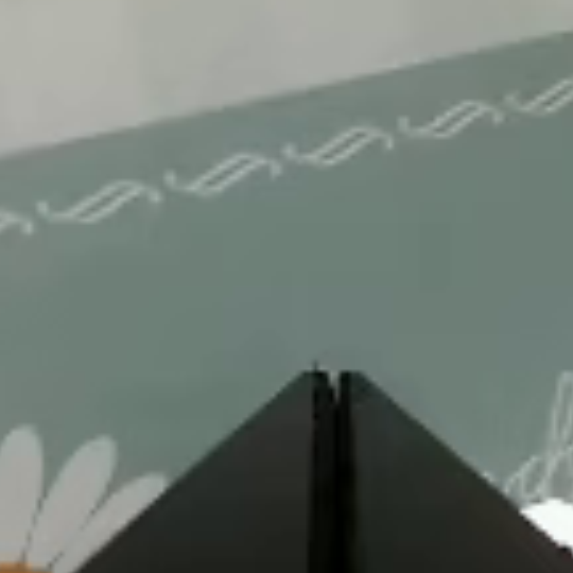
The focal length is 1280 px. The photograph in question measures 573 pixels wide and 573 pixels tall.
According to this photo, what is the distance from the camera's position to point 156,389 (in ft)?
1.200

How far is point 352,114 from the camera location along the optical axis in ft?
1.205

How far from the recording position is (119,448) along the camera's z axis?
0.366 m

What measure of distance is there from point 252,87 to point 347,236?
0.052 m

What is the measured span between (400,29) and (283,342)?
0.097m

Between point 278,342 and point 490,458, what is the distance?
0.268 feet

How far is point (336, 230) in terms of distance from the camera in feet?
1.222

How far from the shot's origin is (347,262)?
1.231 feet

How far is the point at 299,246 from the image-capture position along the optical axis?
1.214 feet

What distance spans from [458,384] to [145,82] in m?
0.134

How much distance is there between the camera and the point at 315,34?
0.359m

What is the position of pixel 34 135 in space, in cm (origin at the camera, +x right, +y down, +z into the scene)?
(-6.7, -4.0, 34.2)

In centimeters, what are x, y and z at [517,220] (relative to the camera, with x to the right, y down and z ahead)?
(7.1, -2.0, 38.9)

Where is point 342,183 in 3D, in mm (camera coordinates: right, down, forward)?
(16, -30, 370)

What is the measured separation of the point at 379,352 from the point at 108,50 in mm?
120

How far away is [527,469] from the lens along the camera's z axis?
1.336 ft

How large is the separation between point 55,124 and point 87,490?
10.4 cm

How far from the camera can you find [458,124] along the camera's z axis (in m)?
0.378
